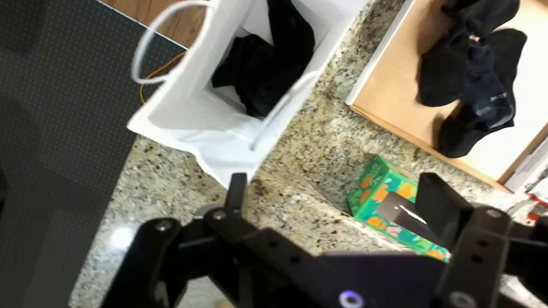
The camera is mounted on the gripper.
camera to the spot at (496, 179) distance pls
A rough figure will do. Maybe 68 centimeters.
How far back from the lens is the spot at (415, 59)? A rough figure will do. 60 centimeters, roughly.
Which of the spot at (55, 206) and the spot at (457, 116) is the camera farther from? the spot at (55, 206)
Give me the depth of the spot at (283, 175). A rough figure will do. It's about 65 centimeters away.
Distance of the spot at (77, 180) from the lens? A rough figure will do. The camera is 166 centimeters from the spot at (77, 180).
